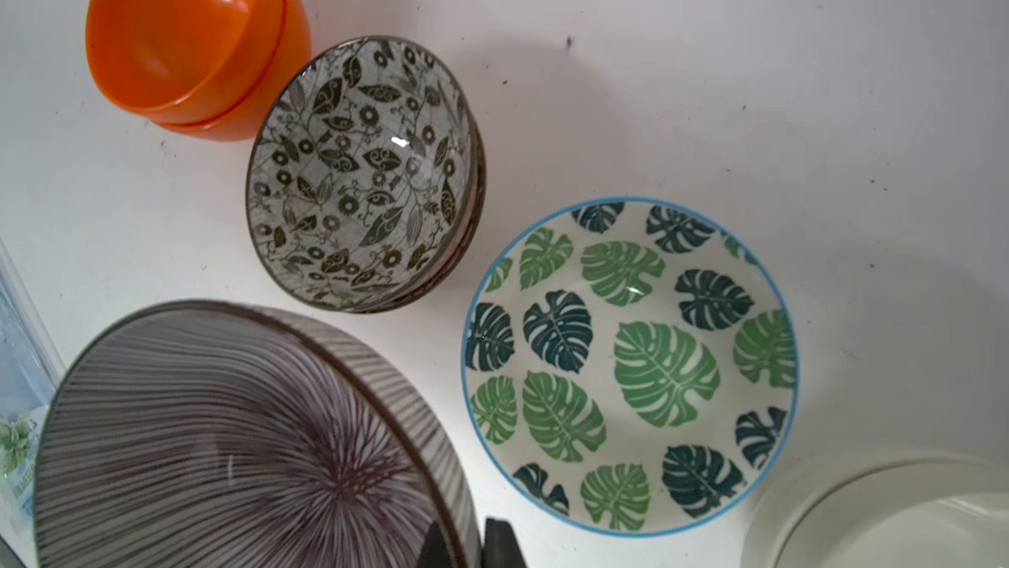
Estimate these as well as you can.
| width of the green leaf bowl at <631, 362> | 12.3 centimetres |
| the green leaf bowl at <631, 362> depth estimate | 20.7 centimetres |
